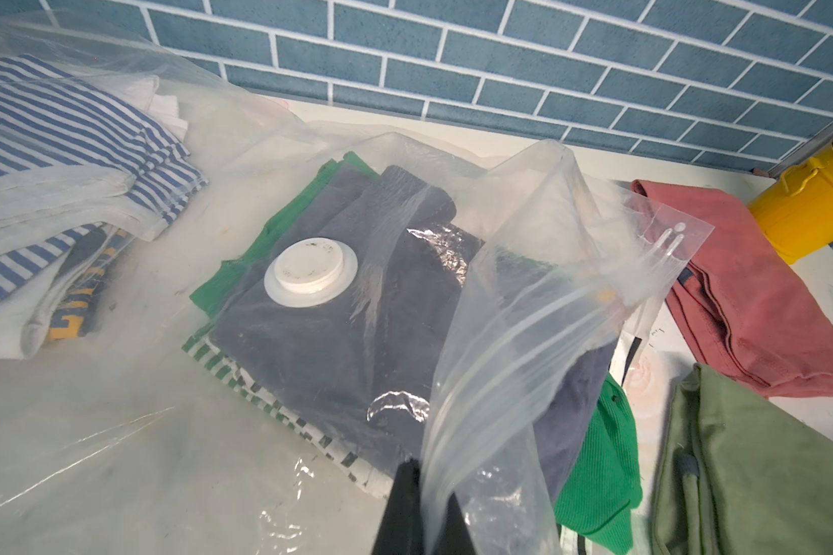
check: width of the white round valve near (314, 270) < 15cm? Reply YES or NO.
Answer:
YES.
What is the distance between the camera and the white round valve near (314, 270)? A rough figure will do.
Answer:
24cm or so.
